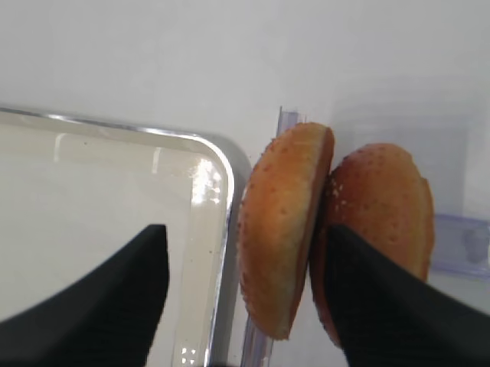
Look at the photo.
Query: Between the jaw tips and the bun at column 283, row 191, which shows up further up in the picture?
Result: The bun at column 283, row 191 is further up in the picture.
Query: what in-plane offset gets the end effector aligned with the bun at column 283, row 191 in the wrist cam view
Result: That's 13 millimeters to the right and 15 millimeters up.
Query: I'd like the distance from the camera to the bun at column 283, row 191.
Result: That's 128 millimeters.
